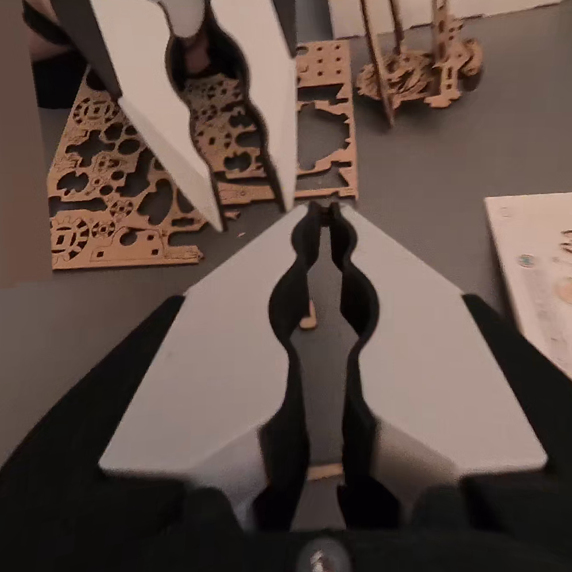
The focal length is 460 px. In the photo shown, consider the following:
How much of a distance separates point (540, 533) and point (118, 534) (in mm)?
52

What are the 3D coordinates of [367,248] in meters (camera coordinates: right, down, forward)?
(0.020, -0.009, 0.108)

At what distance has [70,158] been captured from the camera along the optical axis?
0.286 meters

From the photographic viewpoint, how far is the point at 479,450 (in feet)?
0.217

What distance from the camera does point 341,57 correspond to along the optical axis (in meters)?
0.292

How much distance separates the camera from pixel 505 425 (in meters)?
0.069

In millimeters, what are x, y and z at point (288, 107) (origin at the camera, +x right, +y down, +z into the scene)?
(2, -77, 192)

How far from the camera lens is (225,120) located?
0.931ft

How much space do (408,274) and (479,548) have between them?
0.057 metres

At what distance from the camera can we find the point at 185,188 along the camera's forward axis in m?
0.193

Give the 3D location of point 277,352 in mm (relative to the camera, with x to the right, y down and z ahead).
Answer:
(-1, 11, 84)

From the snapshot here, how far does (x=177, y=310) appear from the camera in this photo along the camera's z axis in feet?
0.315

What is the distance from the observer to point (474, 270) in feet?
0.685

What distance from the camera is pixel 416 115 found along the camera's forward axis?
10.62 inches
